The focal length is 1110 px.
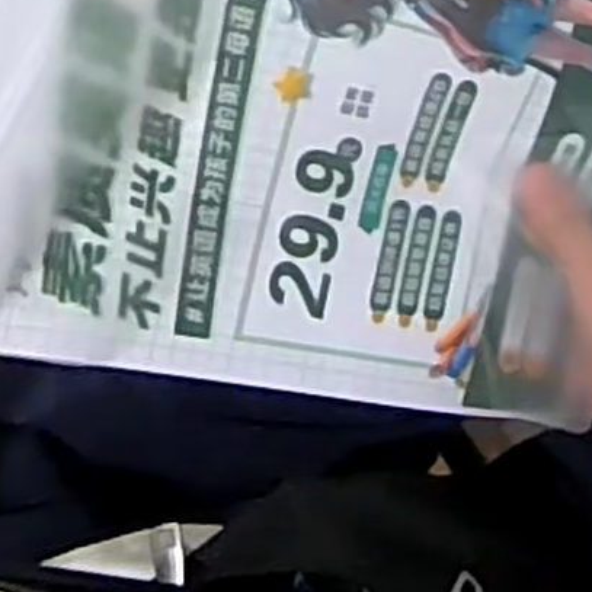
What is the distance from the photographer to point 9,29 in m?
0.388

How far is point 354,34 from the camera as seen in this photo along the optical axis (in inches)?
16.51

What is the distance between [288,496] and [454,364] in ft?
0.294

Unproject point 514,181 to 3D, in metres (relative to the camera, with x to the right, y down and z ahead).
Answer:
(0.092, -0.048, 0.460)

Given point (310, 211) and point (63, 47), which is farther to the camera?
point (310, 211)

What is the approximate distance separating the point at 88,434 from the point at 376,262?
0.155 metres

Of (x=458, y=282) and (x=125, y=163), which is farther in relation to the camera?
(x=458, y=282)

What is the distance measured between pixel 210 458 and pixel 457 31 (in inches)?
8.58

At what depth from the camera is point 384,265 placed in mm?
460

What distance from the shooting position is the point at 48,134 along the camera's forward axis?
40.7cm

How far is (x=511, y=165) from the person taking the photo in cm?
45.7

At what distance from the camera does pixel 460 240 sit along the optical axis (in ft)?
1.519

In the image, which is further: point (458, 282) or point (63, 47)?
point (458, 282)

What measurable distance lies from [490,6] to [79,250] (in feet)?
0.597

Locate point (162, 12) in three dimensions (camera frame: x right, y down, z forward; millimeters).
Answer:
(-48, -102, 398)

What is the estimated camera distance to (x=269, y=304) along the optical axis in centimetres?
45.2

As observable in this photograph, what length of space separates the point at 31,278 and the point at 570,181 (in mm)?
220

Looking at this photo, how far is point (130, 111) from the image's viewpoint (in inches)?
16.25

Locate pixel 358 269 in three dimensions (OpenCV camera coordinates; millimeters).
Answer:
(26, -11, 458)

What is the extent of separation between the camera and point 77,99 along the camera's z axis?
405 mm

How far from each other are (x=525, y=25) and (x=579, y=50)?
0.026m
